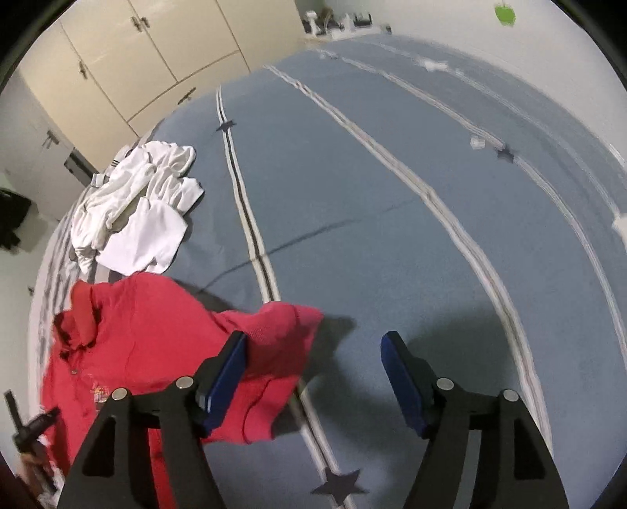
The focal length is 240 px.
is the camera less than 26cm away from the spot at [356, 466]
yes

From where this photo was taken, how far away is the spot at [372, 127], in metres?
The camera is 0.27m from the spot at [372, 127].

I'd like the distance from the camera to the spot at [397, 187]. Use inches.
The spot at [397, 187] sits about 8in away.

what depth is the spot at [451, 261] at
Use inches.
About 7in from the camera.

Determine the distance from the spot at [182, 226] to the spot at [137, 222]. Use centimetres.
It's about 9cm.

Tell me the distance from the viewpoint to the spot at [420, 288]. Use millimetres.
I'd say 166mm.

